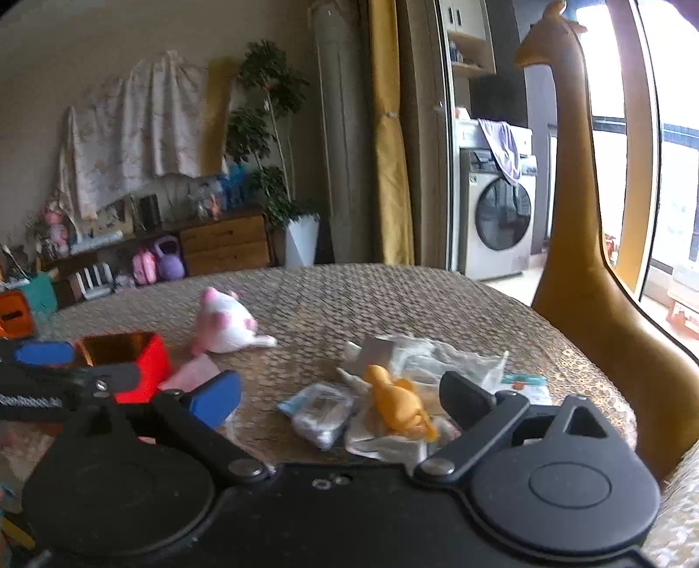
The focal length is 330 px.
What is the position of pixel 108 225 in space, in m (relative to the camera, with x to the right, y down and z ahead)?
(-1.569, -0.483, 1.714)

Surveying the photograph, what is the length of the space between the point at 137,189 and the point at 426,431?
212.3 centimetres

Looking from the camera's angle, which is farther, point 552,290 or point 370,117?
point 370,117

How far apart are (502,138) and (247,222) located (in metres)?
1.587

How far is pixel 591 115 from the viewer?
1.719 feet

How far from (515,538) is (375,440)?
0.274 m

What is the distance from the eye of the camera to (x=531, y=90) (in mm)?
1595

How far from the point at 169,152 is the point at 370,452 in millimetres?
1997

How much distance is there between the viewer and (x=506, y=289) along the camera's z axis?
1860mm

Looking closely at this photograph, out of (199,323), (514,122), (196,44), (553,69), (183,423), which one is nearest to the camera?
(183,423)

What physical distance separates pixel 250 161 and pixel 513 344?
187.7cm

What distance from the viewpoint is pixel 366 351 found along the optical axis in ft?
1.338

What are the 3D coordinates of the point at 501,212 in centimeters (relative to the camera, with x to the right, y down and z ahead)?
(97.5, -52.9, 178.6)

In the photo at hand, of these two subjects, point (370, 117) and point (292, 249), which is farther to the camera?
point (292, 249)

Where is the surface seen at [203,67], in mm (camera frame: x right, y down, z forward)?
(-873, -1435, 1510)

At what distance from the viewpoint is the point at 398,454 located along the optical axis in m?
0.277

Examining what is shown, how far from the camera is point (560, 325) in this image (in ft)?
2.283

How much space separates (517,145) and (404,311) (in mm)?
1751

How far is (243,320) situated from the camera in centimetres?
45.6

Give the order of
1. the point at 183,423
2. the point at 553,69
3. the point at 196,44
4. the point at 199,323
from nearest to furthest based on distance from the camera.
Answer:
1. the point at 183,423
2. the point at 199,323
3. the point at 553,69
4. the point at 196,44

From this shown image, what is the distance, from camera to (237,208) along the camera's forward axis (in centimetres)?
192.1

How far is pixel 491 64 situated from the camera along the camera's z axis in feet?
5.704

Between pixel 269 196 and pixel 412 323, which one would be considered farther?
pixel 269 196
